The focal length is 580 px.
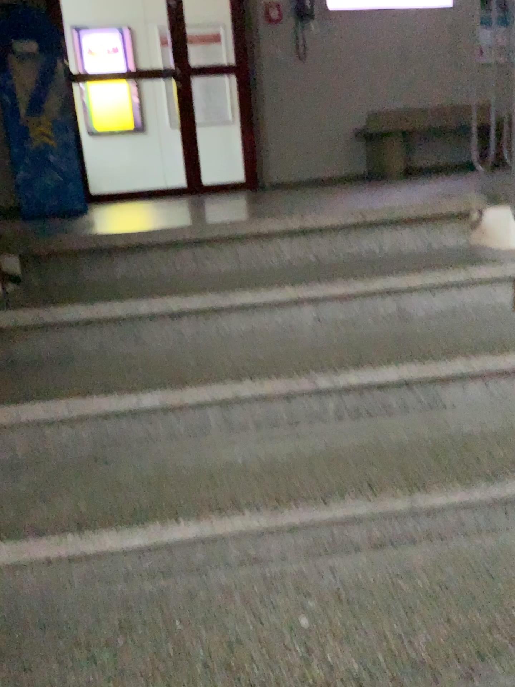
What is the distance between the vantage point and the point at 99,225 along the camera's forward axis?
2779 millimetres

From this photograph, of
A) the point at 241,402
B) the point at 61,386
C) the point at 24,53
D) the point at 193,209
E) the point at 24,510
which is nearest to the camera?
the point at 24,510

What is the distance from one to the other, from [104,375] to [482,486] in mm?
970

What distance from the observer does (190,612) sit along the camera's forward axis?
1.11 metres

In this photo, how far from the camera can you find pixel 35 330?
1729 millimetres

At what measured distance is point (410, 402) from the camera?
1.46 m

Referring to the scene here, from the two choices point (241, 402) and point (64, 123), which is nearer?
point (241, 402)

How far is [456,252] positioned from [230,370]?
2.71 feet

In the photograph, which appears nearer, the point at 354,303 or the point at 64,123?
the point at 354,303

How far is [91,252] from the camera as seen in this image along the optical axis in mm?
1978

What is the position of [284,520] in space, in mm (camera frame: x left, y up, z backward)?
(-57, -374, -1167)

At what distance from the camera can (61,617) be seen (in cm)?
112

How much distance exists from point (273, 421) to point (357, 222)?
0.82m

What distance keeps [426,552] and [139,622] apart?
1.96ft

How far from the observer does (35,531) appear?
3.85ft

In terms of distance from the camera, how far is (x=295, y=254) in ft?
6.22

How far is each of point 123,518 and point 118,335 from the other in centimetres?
64

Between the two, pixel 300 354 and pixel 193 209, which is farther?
pixel 193 209

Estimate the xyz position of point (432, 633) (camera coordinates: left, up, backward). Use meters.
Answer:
(-0.31, -0.53, -1.03)

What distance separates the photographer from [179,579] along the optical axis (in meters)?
1.19

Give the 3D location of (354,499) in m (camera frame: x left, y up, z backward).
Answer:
(-0.20, -0.34, -1.19)

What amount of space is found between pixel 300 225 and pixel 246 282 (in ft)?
0.92

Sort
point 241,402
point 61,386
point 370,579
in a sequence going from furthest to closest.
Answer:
point 61,386 > point 241,402 > point 370,579
